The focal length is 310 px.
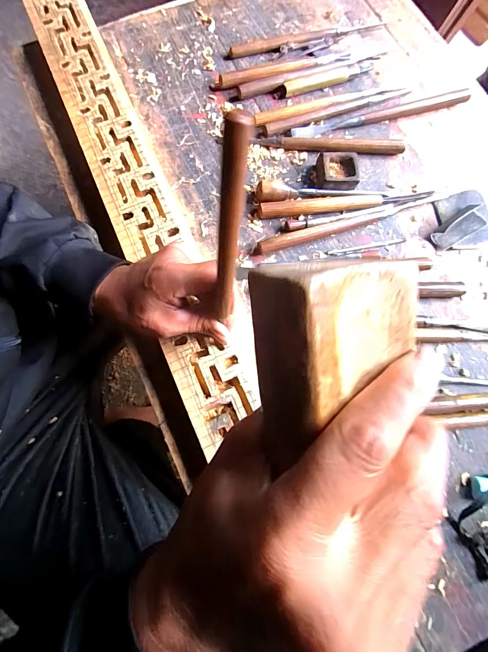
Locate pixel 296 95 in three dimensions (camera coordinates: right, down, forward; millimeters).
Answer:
(73, -340, 417)

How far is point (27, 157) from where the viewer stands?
2.750 feet

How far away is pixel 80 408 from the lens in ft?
1.410

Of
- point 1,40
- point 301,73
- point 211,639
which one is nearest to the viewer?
point 211,639

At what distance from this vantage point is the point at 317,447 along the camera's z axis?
0.406ft

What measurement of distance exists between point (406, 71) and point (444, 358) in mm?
425

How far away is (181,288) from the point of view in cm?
24.7

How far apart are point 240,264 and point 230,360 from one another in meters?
0.120

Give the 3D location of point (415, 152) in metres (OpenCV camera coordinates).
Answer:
(0.238, -0.250, 0.428)

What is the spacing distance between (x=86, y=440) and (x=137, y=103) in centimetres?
45.9

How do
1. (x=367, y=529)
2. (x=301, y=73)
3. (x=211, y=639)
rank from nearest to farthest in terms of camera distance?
(x=367, y=529), (x=211, y=639), (x=301, y=73)

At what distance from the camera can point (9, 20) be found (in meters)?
0.885

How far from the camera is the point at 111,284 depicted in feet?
0.917

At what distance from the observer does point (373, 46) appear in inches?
17.41

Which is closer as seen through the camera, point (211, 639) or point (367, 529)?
point (367, 529)

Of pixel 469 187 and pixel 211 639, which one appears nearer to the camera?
pixel 211 639

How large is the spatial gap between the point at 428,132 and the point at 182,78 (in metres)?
0.367

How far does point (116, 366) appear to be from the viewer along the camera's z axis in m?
0.806

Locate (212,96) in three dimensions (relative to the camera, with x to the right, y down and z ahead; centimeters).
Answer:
(-4.7, -33.7, 40.8)

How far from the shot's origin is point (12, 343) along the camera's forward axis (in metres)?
0.298

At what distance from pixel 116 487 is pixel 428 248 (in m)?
0.468

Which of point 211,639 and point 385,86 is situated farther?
point 385,86

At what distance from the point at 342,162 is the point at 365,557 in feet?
1.347
